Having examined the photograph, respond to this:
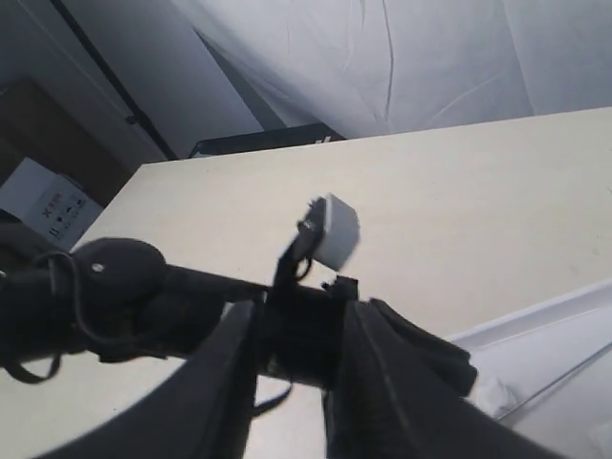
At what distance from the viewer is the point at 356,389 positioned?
0.329 ft

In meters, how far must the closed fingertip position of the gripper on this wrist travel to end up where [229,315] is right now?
0.023

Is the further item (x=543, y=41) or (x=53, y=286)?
(x=543, y=41)

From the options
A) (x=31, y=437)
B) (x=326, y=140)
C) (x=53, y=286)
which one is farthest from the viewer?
(x=326, y=140)

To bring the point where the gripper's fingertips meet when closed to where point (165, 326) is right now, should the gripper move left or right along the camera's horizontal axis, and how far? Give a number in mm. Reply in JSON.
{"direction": "left", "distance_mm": 76}

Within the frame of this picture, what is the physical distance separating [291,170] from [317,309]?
53.5 cm

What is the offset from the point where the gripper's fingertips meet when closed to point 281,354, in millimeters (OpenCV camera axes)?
(-12, 49, 144)

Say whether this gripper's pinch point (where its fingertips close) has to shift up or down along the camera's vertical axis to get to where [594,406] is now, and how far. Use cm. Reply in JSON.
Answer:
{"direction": "down", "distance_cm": 11.5}

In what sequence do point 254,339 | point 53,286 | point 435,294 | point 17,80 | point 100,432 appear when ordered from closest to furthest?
1. point 100,432
2. point 254,339
3. point 53,286
4. point 435,294
5. point 17,80

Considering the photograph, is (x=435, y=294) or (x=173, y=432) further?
(x=435, y=294)

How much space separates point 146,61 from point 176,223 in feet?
2.371

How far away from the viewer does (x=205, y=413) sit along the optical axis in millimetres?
69

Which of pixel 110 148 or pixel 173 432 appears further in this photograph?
pixel 110 148

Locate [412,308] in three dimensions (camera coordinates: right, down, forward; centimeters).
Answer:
(11.3, 10.3, 49.1)

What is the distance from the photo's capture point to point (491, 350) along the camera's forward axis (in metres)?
0.419

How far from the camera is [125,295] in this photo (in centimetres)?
26.0

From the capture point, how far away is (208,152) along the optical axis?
1476 millimetres

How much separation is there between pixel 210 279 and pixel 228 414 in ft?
0.699

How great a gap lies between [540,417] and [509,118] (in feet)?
1.777

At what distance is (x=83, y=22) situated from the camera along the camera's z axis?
1.358m

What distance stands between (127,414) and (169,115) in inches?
61.93

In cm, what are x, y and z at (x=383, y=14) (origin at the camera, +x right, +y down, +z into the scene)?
(12.3, -30.0, 73.1)

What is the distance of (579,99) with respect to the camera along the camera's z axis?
701mm

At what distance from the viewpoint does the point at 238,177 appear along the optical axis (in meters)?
0.866

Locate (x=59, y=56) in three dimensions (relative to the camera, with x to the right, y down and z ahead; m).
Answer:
(-0.840, -0.525, 1.637)

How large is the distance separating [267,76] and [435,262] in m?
0.610

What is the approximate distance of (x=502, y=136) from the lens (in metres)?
0.605
